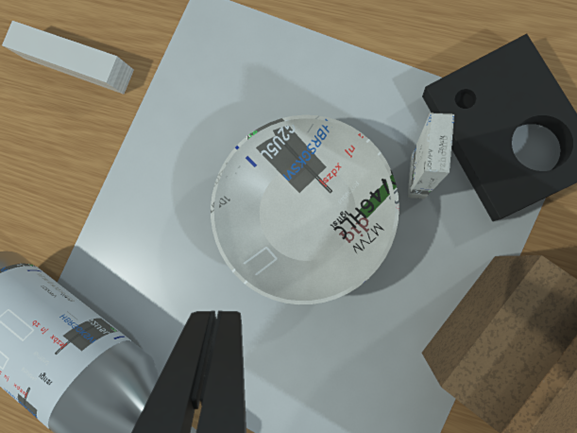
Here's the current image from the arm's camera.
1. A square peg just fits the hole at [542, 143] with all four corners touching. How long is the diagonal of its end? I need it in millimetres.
34 millimeters
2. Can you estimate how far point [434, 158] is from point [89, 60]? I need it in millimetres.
250 millimeters
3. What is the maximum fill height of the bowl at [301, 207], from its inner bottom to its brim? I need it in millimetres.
22 millimeters
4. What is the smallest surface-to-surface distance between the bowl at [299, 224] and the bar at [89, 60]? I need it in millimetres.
109 millimeters
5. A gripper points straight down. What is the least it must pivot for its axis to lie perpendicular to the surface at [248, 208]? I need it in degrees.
39°
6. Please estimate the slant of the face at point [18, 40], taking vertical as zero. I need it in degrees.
90°
